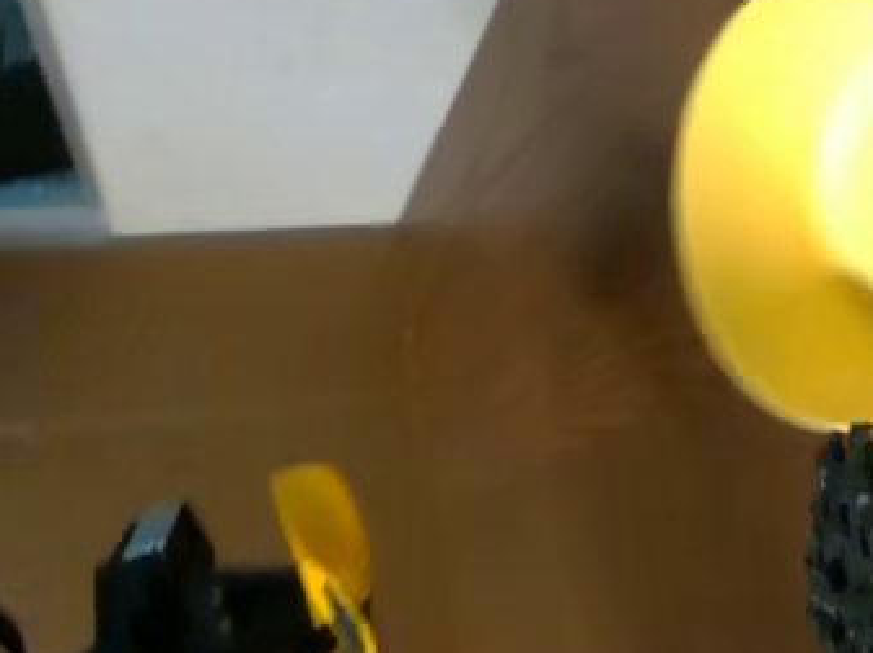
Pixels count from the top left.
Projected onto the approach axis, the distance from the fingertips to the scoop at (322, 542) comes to 17.7 cm.
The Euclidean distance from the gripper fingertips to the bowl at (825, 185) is 23.1 cm.
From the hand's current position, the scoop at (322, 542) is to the left.
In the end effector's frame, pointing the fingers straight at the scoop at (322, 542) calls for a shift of 1.6 cm left and 16.3 cm down.
